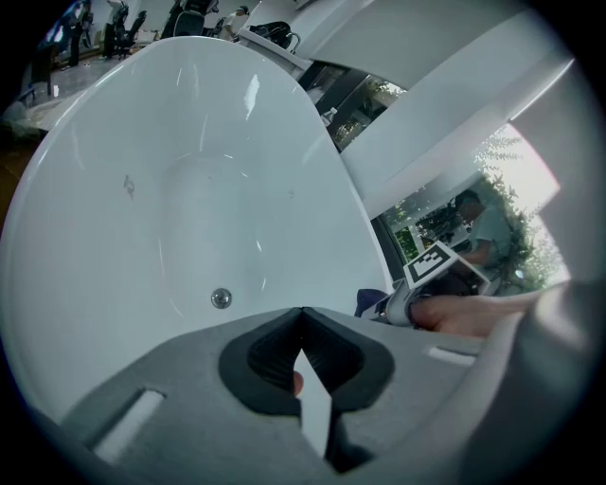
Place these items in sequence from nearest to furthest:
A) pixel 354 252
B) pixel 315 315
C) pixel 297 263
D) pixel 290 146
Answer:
pixel 315 315 < pixel 354 252 < pixel 297 263 < pixel 290 146

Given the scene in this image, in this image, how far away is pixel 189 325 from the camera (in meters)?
0.343

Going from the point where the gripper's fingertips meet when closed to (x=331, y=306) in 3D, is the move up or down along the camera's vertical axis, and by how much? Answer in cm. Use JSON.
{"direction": "down", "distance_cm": 12.9}

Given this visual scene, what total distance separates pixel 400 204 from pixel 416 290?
29.55 inches

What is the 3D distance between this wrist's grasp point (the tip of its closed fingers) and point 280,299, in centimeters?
40.5

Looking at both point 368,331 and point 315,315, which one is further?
point 315,315

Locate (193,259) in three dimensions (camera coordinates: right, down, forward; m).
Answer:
(-0.384, 0.062, 0.433)

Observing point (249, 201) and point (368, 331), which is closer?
point (368, 331)

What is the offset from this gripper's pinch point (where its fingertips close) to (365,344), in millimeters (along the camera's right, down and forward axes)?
(23, -3, -52)

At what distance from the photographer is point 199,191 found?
0.536 meters

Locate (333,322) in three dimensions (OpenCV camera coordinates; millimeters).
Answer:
(19, 50, 80)

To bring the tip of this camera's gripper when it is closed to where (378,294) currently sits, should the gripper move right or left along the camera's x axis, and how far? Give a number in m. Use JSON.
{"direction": "right", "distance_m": 0.145}

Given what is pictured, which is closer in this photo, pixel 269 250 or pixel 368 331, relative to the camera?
pixel 368 331

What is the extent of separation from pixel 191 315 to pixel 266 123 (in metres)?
0.871

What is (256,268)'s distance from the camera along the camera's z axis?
0.533m

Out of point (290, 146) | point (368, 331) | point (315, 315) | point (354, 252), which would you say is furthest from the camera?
point (290, 146)

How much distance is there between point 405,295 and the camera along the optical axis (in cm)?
13.8

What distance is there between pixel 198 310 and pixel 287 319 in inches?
18.48

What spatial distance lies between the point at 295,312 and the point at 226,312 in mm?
452

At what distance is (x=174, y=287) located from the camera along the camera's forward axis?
0.363 metres

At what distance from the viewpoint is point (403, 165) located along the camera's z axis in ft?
0.986

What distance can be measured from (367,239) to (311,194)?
0.796 feet

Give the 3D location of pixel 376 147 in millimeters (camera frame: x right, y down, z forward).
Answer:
(220, -282, 354)

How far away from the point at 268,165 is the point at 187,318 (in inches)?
27.08

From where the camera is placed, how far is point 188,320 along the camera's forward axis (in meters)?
0.348

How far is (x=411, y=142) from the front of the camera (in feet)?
0.906

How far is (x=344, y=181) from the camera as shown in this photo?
39.3 centimetres
